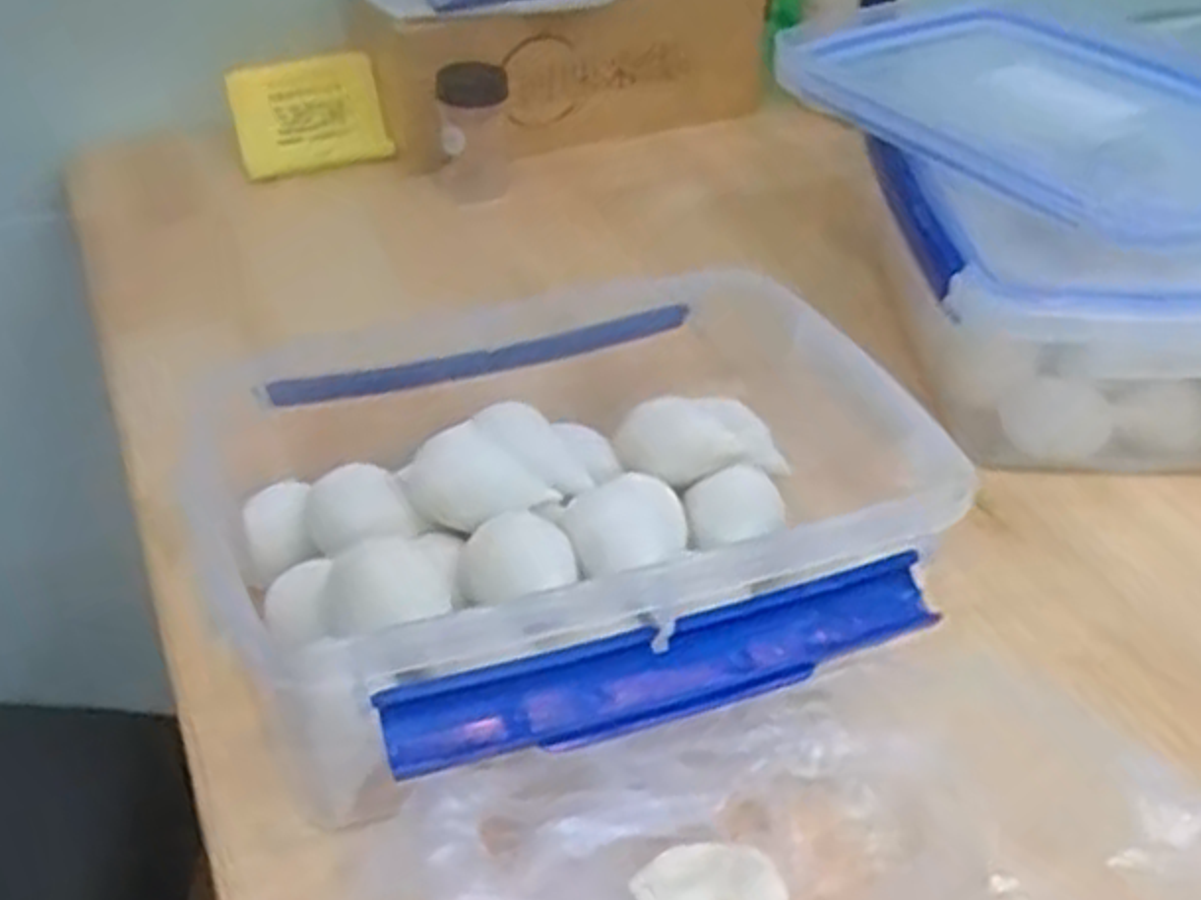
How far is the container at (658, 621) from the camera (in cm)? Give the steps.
Opposite edges: (214, 622), (912, 395)
Actual span ≈ 27.4 cm
Span in pixels = √((912 − 214)² + (622 − 395)²) = 734 px
Focal length ≈ 1280 px
Depth = focal length × actual span / span in pixels = 1280 × 27.4 / 734 = 47.8 cm
